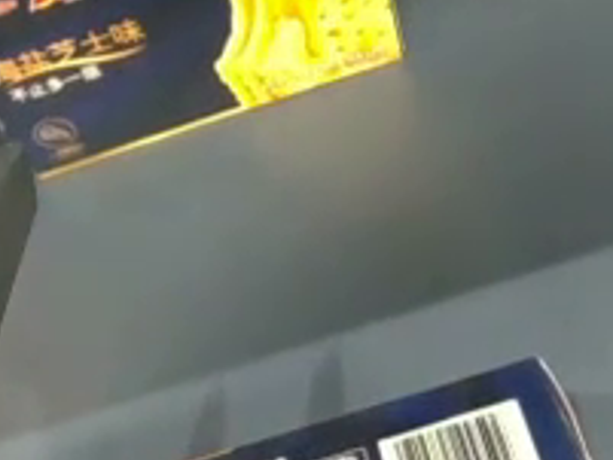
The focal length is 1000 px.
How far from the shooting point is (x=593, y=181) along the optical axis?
37.2cm

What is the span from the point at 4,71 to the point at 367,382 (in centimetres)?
17.9

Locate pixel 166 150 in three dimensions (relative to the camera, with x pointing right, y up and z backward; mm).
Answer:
(-58, 33, -429)

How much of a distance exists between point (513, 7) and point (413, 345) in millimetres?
167

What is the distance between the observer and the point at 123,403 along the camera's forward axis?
36.0cm

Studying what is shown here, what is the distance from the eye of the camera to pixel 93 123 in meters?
0.42

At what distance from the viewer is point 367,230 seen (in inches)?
15.03

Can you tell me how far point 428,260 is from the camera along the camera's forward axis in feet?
1.21

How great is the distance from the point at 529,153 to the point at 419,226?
52mm

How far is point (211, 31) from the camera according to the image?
395 mm

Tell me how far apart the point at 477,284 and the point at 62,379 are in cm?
15.2

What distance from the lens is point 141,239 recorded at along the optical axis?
0.40 metres

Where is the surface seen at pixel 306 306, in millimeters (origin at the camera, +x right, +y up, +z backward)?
(1, -28, -368)

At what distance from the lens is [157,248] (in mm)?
398

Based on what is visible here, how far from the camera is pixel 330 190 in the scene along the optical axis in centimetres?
39.7

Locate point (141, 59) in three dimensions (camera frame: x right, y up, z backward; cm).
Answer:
(-6.3, 6.6, -39.8)
